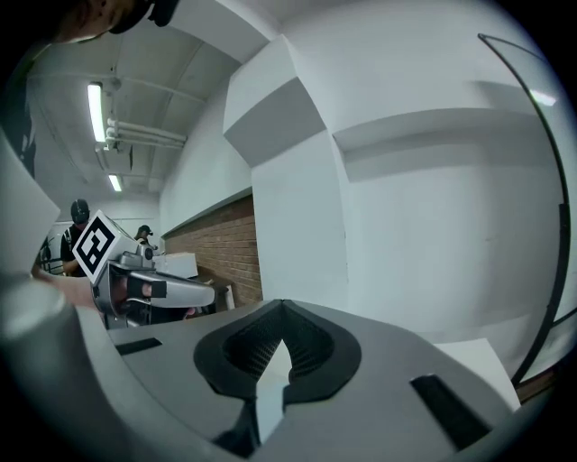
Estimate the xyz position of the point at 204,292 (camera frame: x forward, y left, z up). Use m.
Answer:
(0.137, 0.094, -0.072)

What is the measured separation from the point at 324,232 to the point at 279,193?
0.245 metres

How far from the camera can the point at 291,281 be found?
1.728 ft

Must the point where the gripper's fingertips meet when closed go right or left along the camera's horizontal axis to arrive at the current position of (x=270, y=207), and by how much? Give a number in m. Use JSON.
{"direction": "left", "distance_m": 0.060}

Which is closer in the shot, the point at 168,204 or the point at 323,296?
the point at 323,296

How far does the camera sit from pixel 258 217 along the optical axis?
2.059 feet

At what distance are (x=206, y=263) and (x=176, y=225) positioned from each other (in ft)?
3.330

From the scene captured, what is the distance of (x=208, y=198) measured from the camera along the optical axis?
3.484ft

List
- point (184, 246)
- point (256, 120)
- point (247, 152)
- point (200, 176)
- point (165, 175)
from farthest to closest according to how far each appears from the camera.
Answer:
point (165, 175)
point (184, 246)
point (200, 176)
point (247, 152)
point (256, 120)

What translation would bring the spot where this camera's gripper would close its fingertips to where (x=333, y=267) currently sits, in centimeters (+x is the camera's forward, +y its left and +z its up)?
(31.5, -16.1, -6.5)

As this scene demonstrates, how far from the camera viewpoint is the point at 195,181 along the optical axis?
1.268 metres

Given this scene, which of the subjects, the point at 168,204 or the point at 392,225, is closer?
the point at 392,225

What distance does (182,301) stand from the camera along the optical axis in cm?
12.1

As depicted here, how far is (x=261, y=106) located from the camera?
394 millimetres

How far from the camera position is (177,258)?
1150 mm

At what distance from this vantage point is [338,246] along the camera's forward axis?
0.411 m

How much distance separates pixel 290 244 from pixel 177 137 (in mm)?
2432

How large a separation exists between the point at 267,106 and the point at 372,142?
0.445 meters

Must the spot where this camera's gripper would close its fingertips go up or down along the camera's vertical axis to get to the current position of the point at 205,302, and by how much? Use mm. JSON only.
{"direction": "down", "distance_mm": 31}

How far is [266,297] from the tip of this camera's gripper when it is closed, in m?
0.592

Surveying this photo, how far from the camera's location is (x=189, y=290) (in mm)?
128

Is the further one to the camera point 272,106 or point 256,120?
point 256,120

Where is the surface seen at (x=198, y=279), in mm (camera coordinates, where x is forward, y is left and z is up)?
(1184, 862, -479)

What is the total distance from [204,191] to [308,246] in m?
1.127

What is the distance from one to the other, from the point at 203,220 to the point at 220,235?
44.2cm

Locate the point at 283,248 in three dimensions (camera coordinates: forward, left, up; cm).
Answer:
(54.5, 0.8, -7.0)

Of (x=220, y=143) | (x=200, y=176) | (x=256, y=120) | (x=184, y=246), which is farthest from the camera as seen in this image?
(x=184, y=246)
